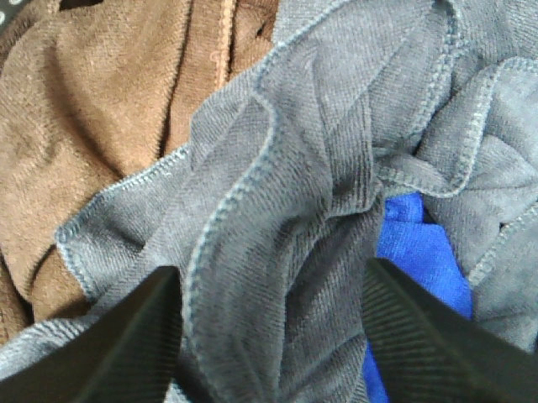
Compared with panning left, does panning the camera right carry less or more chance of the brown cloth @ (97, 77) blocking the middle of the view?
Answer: less
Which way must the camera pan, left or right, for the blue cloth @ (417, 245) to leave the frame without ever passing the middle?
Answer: left
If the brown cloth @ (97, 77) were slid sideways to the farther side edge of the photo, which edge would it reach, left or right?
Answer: right
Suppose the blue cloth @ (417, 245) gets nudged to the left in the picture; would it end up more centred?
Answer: yes
